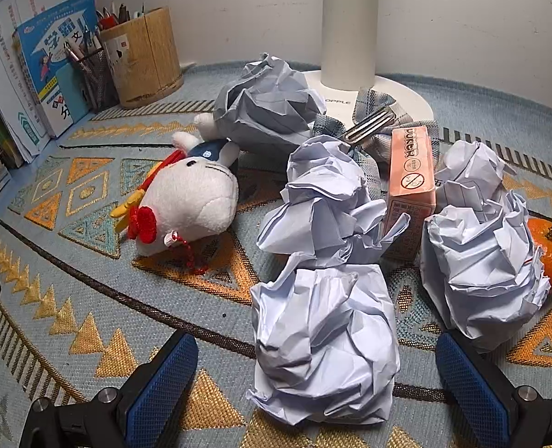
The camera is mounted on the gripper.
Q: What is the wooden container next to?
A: It is next to a dark mesh holder with pens in it.
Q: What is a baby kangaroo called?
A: A joey.
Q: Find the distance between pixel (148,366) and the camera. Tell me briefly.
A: 3.2 inches, roughly.
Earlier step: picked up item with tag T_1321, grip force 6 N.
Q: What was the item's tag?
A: The item's tag was T_1321.
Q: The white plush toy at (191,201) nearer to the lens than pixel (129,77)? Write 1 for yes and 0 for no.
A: 1
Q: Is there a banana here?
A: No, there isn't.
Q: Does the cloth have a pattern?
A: Yes, the cloth has a pattern of triangles and stripes.
